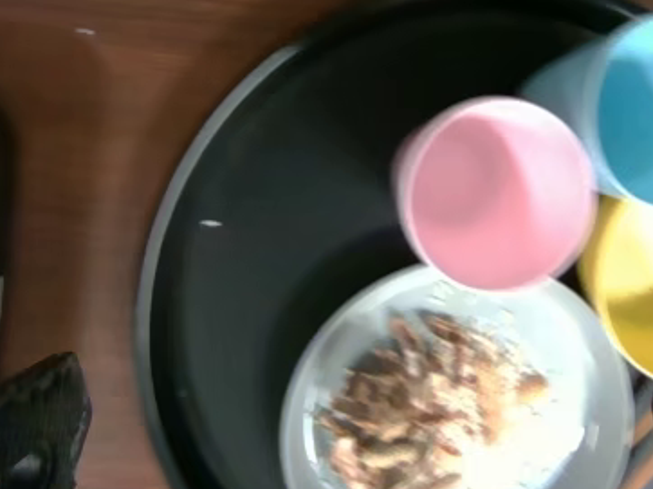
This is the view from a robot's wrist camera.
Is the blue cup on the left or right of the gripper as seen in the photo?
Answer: Right
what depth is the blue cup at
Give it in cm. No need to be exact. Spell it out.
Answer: Twenty-six centimetres
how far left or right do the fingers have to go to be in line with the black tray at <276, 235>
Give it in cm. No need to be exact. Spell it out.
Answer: Five centimetres left
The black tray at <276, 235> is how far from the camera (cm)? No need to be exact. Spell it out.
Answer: Thirty-one centimetres
